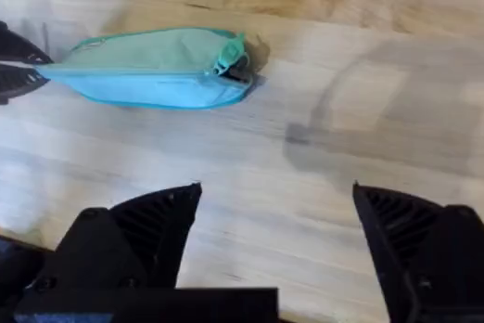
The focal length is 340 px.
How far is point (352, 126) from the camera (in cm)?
37.9
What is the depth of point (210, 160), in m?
0.429
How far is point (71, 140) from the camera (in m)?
0.471
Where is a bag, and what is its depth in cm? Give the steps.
Location: (150, 69)
Edges: (36, 68), (252, 68)
Apparent size = 252 - 36 = 216 px
True size ≈ 22.0 cm
Depth = focal length × true size / apparent size = 340 × 22.0 / 216 = 34.6 cm
